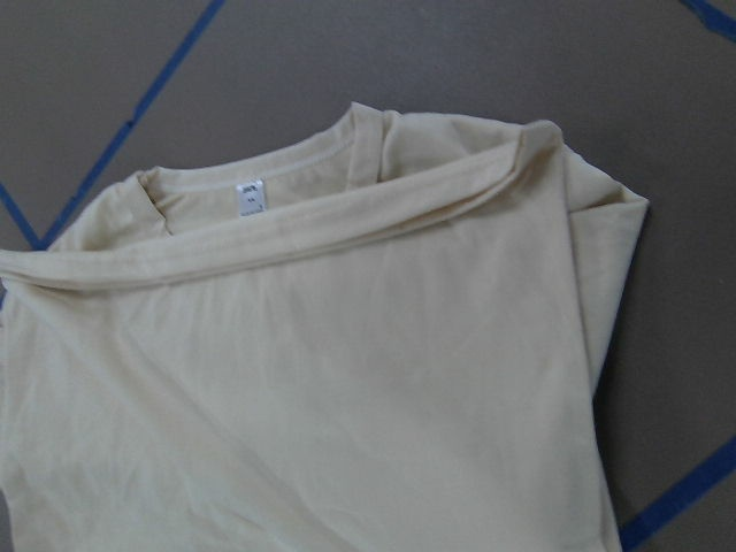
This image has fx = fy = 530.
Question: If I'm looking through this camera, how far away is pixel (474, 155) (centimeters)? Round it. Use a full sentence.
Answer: The distance between the lens and pixel (474, 155) is 29 cm.

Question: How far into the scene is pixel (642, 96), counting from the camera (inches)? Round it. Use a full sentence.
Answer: The estimated depth of pixel (642, 96) from the camera is 10 in.

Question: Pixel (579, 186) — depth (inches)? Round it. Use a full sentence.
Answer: The distance from the camera to pixel (579, 186) is 11 in.

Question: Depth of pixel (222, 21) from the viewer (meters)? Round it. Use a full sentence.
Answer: Relative to the camera, pixel (222, 21) sits at a depth of 0.36 m.

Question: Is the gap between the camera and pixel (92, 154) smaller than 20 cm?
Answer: No.

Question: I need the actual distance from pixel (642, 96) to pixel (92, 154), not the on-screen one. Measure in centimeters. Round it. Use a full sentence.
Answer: The distance separating pixel (642, 96) and pixel (92, 154) is roughly 37 cm.

